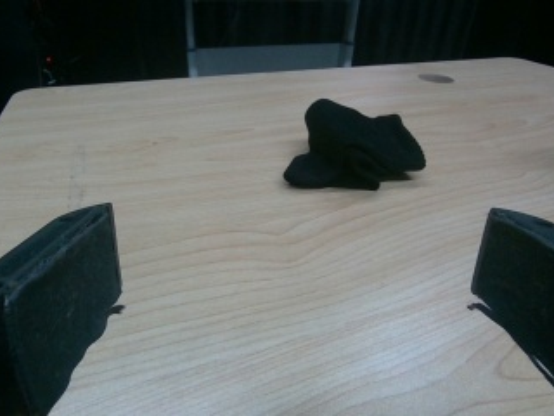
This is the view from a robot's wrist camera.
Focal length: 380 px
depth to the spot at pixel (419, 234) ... 23.4 cm.
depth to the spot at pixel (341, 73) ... 55.3 cm.
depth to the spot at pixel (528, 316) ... 7.7 cm.
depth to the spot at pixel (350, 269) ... 20.5 cm.
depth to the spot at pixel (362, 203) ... 25.9 cm.
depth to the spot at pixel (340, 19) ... 169.5 cm.
